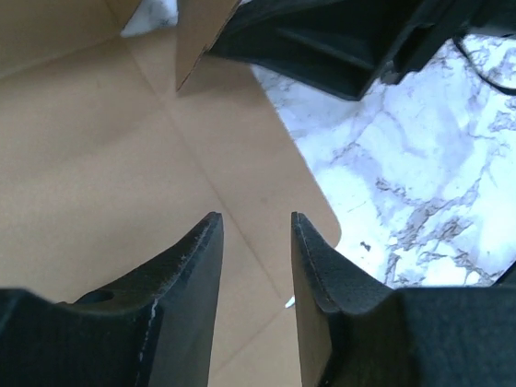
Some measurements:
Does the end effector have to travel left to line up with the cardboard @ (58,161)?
yes
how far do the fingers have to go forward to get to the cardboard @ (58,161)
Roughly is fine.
about 5 centimeters
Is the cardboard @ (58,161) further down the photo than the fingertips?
no
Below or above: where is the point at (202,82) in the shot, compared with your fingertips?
above
